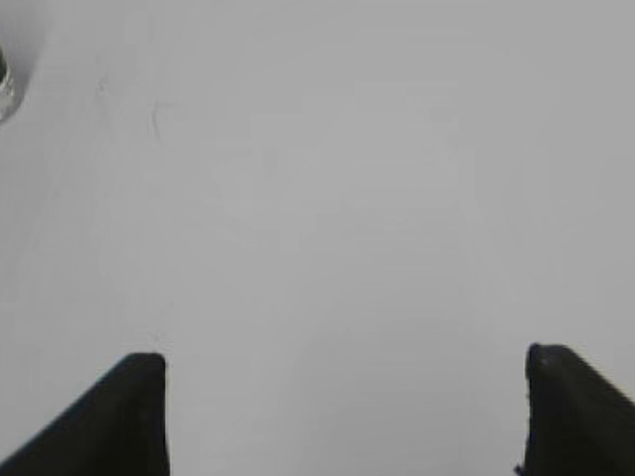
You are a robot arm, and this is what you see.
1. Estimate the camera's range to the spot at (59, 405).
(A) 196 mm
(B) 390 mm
B
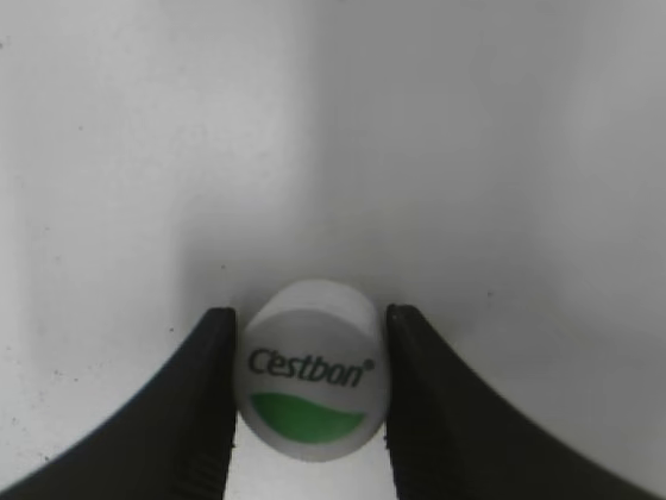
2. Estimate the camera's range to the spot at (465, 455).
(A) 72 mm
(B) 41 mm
A
